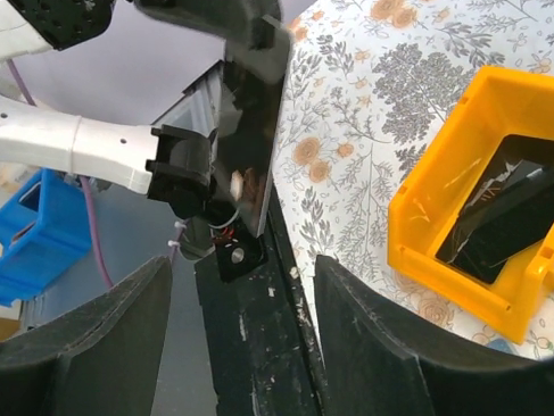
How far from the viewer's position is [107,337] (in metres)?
0.08

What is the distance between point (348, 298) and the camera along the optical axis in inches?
4.15

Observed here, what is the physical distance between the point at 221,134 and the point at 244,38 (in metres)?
0.06

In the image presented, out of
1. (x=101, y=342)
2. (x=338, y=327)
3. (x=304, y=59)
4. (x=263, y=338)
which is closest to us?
(x=101, y=342)

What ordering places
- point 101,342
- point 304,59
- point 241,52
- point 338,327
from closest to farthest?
point 101,342 < point 338,327 < point 241,52 < point 304,59

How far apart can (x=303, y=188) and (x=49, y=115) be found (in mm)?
293

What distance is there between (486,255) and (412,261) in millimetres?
62

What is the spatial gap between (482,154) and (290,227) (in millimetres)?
218

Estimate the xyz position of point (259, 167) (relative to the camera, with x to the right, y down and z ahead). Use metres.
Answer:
(-0.007, -0.016, 0.180)

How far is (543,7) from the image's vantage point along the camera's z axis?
454 mm

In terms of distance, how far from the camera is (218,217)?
22.20 inches

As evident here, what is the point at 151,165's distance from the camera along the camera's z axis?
47.0cm

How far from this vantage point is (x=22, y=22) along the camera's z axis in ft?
0.99

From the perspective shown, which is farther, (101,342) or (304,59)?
(304,59)

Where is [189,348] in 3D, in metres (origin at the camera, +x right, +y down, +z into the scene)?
(-0.109, 0.174, 0.546)

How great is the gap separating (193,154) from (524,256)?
339 mm

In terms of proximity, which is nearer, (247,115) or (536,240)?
(247,115)

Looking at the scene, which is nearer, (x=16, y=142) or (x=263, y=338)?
(x=16, y=142)

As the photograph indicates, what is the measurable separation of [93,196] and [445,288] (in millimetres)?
718

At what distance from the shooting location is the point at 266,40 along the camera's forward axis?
0.522 ft

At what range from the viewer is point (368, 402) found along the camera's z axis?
86mm

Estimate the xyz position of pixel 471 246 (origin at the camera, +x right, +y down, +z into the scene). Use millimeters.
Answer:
(166, 33, 392)

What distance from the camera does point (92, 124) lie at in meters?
0.46
